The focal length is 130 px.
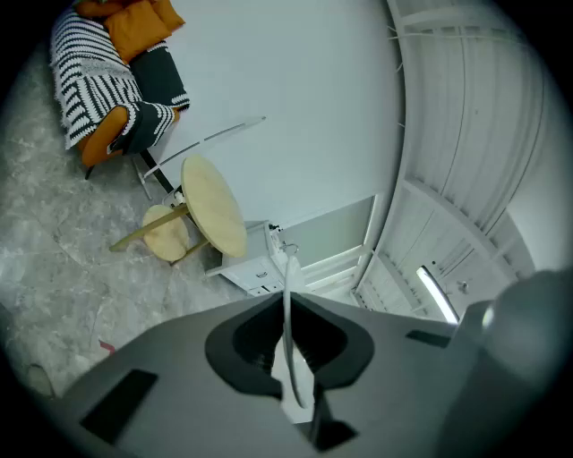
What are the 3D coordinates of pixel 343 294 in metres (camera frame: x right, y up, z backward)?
(2.170, -2.537, -4.597)

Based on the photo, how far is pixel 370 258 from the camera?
2996 millimetres

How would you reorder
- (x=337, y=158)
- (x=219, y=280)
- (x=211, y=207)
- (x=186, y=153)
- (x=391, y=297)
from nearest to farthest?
(x=211, y=207) < (x=186, y=153) < (x=337, y=158) < (x=219, y=280) < (x=391, y=297)

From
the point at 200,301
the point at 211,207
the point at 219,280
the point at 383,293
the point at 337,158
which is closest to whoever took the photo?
the point at 211,207

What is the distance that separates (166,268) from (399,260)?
337.1cm

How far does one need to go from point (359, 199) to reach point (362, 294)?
4.056 meters

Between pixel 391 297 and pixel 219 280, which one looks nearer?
pixel 219 280

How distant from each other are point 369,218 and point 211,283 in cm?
260.5

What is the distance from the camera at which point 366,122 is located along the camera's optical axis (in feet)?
3.362

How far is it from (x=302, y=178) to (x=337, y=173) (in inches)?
15.90

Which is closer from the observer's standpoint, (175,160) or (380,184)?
(175,160)

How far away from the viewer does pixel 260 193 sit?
1315 mm

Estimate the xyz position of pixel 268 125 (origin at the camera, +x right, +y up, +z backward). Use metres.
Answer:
(-0.144, 0.825, -0.927)

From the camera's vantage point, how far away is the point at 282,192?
53.70 inches

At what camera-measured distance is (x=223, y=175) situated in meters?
1.102

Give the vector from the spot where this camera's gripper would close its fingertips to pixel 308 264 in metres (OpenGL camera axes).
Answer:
(0.450, -0.693, -2.588)

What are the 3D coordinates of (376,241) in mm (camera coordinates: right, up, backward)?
(1934, -297, -2571)

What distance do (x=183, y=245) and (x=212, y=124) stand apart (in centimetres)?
92.9

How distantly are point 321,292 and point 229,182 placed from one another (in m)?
4.064

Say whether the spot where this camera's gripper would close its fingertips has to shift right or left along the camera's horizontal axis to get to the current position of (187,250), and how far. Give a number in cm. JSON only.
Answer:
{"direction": "left", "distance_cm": 67.4}

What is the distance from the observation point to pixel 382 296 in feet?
9.754

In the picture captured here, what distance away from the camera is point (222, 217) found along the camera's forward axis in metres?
0.612

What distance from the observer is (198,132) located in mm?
819

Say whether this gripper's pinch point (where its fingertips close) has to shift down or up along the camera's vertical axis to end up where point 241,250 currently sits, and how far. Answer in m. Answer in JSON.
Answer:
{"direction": "down", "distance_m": 0.068}

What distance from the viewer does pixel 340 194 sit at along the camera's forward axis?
1550mm

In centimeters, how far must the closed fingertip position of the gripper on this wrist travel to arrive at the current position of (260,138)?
120.0

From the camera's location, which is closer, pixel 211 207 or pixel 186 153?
pixel 211 207
